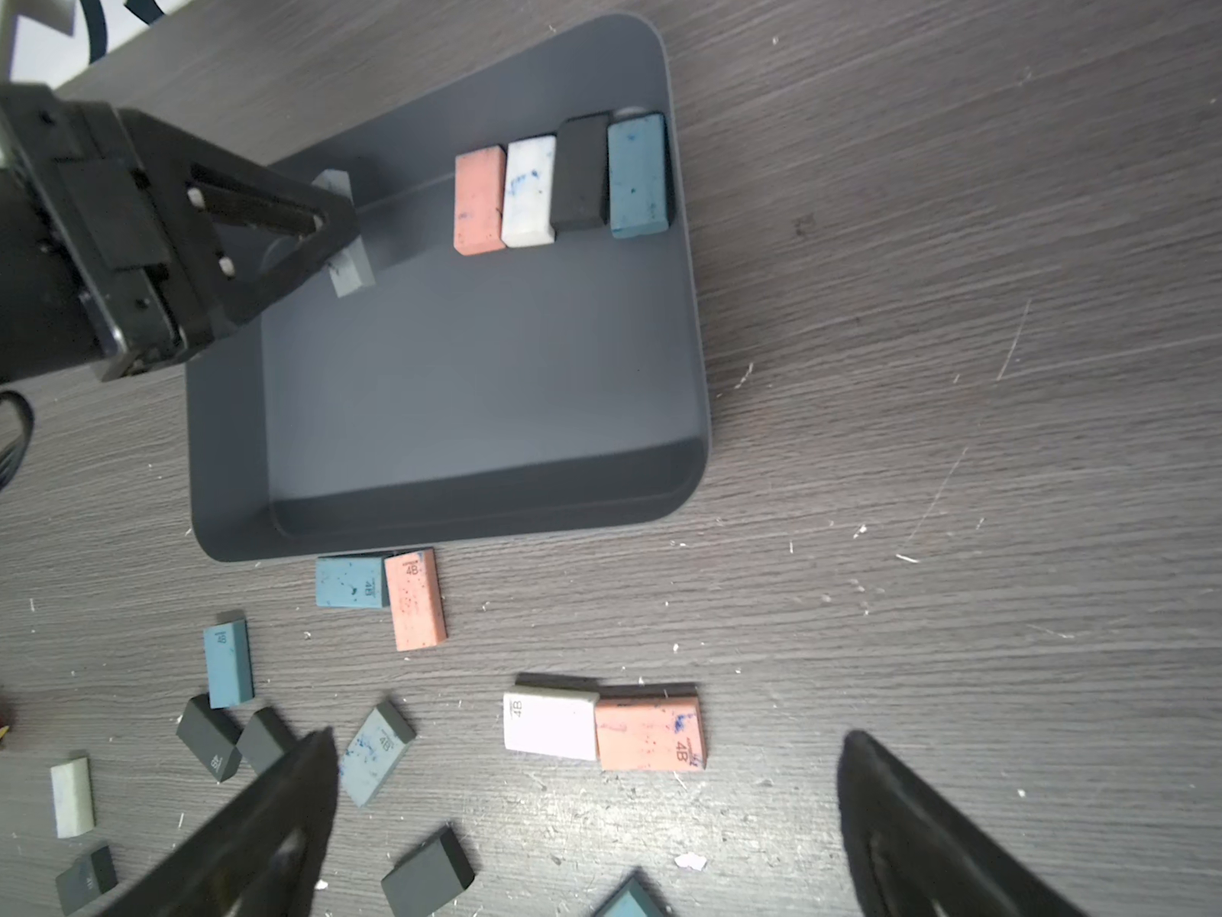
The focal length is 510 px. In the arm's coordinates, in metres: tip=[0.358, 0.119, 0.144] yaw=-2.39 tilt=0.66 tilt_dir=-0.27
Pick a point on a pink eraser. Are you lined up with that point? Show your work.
Pink eraser: at (479, 199)
Where the gripper would land if it went straight down: (720, 618)
Gap right in the picture ≈ -0.110 m
Gap up in the picture ≈ 0.181 m
Picture right, in the arm's axes = (cos(yaw), sin(yaw)) = (cos(-2.39), sin(-2.39)) = (-0.731, -0.683)
Picture up, in the arm's axes = (-sin(yaw), cos(yaw)) = (0.683, -0.731)
Move = gap right × picture right + gap up × picture up = -0.110 × (-0.731, -0.683) + 0.181 × (0.683, -0.731) = (0.204, -0.057) m
Goal = tip + move = (0.358, 0.119) + (0.204, -0.057) = (0.562, 0.062) m
Length of the move = √(0.204² + (-0.057)²) = 0.212 m
Lined up (within 0.02 m)? 0.212 ≥ 0.02, so no
